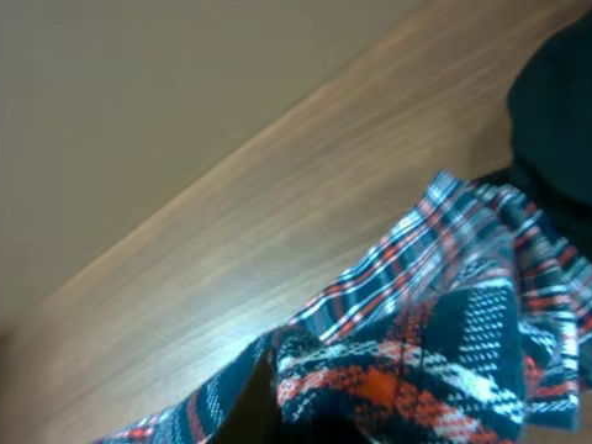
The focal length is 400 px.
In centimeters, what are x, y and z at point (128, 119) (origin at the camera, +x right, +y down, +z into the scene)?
(-20.3, -12.5, 48.3)

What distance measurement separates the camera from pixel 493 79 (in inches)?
15.39

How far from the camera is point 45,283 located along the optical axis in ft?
2.540

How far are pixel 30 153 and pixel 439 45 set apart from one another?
0.499m

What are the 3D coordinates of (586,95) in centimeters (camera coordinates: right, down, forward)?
(19.7, -8.6, 26.9)

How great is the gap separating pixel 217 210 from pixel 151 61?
0.748ft

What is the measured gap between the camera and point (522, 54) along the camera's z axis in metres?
0.381

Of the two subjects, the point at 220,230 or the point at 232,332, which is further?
the point at 220,230

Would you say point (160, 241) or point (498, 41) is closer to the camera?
point (498, 41)

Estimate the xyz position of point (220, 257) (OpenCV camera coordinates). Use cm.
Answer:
(-10.5, 4.9, 55.5)

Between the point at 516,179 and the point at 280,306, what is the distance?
0.936 feet

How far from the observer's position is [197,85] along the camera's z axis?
470 mm

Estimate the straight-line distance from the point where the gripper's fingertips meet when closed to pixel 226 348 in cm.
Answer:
43.5

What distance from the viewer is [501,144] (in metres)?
0.369

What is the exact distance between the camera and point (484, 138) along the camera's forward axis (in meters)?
0.380

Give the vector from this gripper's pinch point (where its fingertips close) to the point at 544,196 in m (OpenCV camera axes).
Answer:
(0.169, -0.052, 0.175)

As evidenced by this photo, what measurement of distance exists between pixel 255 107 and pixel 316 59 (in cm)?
10.0

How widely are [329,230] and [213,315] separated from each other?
201 millimetres

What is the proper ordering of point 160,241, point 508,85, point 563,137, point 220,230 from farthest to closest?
1. point 160,241
2. point 220,230
3. point 508,85
4. point 563,137

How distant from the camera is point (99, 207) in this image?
2.037 feet

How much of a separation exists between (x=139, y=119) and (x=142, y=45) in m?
0.105

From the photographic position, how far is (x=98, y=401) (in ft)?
2.080

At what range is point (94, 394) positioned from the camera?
25.45 inches

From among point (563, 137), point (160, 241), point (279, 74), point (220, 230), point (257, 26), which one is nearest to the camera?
point (563, 137)

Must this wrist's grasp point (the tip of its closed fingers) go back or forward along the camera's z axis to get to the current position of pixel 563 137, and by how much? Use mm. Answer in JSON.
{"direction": "forward", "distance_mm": 171}

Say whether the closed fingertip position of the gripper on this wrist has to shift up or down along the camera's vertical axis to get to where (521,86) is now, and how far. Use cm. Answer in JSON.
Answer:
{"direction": "up", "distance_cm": 13.7}

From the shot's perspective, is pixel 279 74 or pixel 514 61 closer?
pixel 514 61
